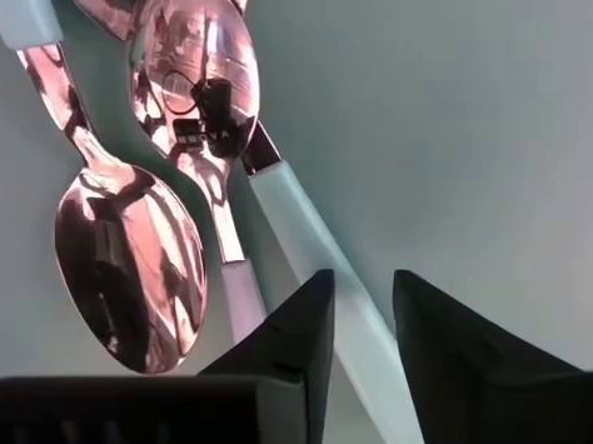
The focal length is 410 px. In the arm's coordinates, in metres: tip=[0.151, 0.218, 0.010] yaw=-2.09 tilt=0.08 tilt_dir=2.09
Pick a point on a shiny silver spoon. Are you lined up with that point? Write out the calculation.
Shiny silver spoon: at (128, 244)
Going straight down, the gripper lands at: (371, 273)
Offset right in the picture: about -0.061 m
Offset up in the picture: about 0.015 m
Picture right, in the arm's axes = (cos(yaw), sin(yaw)) = (cos(-2.09), sin(-2.09)) = (-0.496, -0.868)
Picture up, in the arm's axes = (-sin(yaw), cos(yaw)) = (0.868, -0.496)
Move = offset right * picture right + offset up * picture up = -0.061 * (-0.496, -0.868) + 0.015 * (0.868, -0.496) = (0.043, 0.046) m
New position = tip + move = (0.151, 0.218) + (0.043, 0.046) = (0.194, 0.264) m
Length of the move = sqrt(0.043^2 + 0.046^2) = 0.063 m
Lined up (within 0.02 m)? 0.063 >= 0.02, so no
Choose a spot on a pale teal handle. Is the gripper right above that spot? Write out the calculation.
Pale teal handle: at (367, 350)
Going straight down, the gripper lands at: (371, 273)
Offset right in the picture: about 0.000 m
Offset up in the picture: about -0.023 m
Picture right, in the arm's axes = (cos(yaw), sin(yaw)) = (cos(-2.09), sin(-2.09)) = (-0.496, -0.868)
Picture up, in the arm's axes = (-sin(yaw), cos(yaw)) = (0.868, -0.496)
Move = offset right * picture right + offset up * picture up = 0.000 * (-0.496, -0.868) + (-0.023) * (0.868, -0.496) = (-0.020, 0.011) m
New position = tip + move = (0.151, 0.218) + (-0.020, 0.011) = (0.131, 0.229) m
Length of the move = sqrt((-0.020)^2 + 0.011^2) = 0.023 m
Lined up (within 0.02 m)? 0.023 >= 0.02, so no
